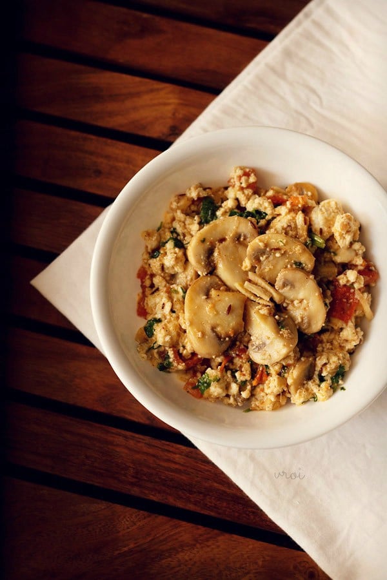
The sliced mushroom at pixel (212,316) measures 29 mm across.
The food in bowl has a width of 120 mm.
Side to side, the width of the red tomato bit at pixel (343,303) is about 14 mm.
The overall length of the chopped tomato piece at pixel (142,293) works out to 28 mm.
